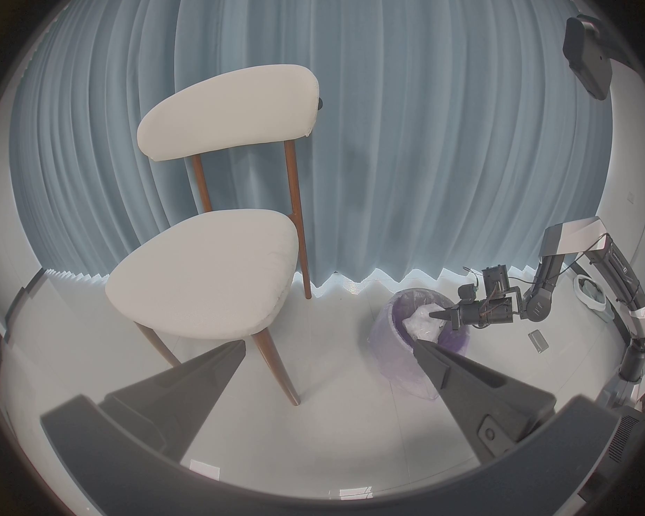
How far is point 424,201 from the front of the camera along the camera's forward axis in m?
0.59

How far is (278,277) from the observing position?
30.7 centimetres

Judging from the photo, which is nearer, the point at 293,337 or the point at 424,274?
the point at 293,337

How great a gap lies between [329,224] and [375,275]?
414mm

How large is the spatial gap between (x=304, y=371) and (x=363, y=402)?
0.23m

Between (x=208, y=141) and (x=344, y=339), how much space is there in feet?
2.63

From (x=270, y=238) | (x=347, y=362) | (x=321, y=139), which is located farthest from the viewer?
(x=347, y=362)

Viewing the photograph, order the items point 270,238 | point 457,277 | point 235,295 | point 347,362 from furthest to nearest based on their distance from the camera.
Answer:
point 457,277
point 347,362
point 270,238
point 235,295

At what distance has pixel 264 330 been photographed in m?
0.29

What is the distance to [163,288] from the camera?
245 millimetres

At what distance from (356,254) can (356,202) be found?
23.7 centimetres

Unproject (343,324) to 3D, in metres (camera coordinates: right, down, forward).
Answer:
(0.088, 0.280, 0.733)

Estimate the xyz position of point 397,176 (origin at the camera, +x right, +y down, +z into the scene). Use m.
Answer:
(0.295, -0.319, 0.639)

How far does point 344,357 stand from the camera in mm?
608

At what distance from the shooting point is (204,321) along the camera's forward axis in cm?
21.5

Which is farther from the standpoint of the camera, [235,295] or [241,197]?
[241,197]

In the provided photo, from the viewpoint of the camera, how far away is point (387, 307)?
48.2 cm

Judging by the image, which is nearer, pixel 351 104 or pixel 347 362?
pixel 351 104

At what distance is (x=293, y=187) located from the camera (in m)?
0.52

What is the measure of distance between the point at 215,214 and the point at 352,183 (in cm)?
46.6

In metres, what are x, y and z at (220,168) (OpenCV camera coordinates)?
(-0.367, -0.319, 0.551)

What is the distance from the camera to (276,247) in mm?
368

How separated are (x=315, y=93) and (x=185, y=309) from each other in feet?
1.47
